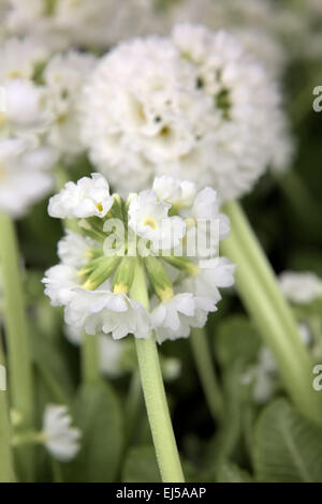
The white flower head seen at column 118, row 270 sits 257 mm from the camera.
The small white flower near base seen at column 82, row 198 sits 256 mm from the camera.
The blurred white flower ball seen at column 184, row 114 sits 328 mm from the camera.
The green stem seen at column 156, row 394 sits 255 mm from the camera.
The green leaf seen at column 97, row 435 sits 357 mm from the camera.
The spot at pixel column 61, row 206 sits 256 mm from the camera.
